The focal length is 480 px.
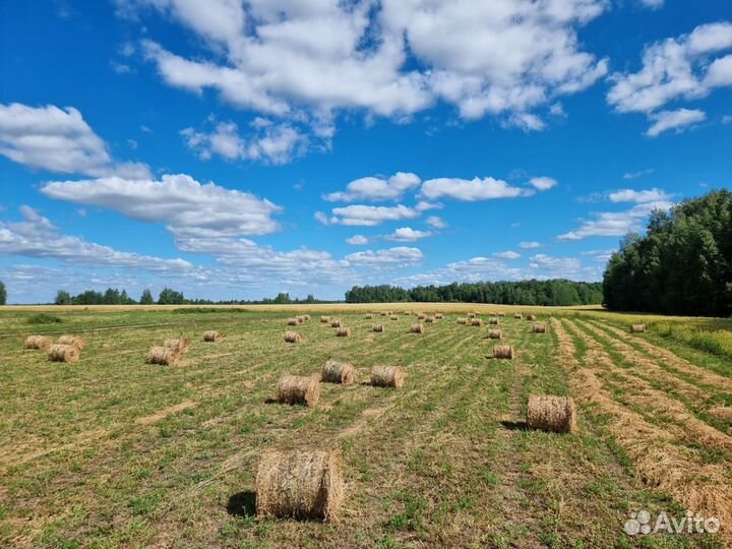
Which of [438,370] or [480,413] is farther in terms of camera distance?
[438,370]

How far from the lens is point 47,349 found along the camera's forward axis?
28500 mm

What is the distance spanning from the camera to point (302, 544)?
6.98m

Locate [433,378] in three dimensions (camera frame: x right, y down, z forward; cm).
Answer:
(279, 430, 1970)

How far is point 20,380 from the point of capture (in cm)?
1894

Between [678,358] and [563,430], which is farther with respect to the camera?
[678,358]

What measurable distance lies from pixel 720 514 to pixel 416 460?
17.4 ft

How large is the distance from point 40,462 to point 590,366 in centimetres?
2243

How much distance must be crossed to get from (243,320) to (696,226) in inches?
2761

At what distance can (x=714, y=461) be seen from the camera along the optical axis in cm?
1027

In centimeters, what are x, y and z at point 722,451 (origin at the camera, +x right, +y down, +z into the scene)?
(808, 402, 1082)

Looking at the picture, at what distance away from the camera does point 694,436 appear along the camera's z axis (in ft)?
38.9

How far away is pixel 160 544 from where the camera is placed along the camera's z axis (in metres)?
6.88

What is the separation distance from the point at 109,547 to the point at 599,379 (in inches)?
736

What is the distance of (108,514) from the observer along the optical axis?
305 inches

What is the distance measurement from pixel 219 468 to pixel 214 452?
109 cm

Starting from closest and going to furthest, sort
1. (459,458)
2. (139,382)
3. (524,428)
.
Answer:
(459,458) → (524,428) → (139,382)

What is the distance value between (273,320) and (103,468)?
50725 mm

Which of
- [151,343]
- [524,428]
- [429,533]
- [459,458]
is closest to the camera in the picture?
[429,533]

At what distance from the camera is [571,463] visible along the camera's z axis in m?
10.1

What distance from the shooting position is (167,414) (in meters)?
14.1

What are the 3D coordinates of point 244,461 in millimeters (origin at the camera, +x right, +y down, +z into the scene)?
(-2602, 3995, 10219)

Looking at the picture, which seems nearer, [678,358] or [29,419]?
[29,419]
